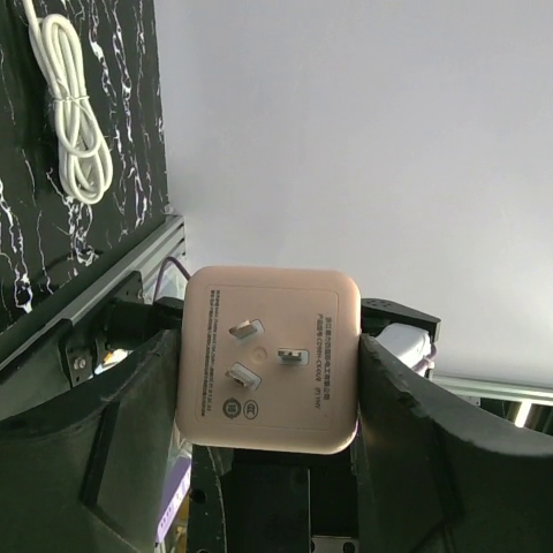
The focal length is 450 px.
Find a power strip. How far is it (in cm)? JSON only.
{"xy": [271, 334], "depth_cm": 13.9}
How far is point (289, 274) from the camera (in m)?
0.144
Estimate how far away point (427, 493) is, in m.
0.069
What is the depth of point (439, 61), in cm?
66.0
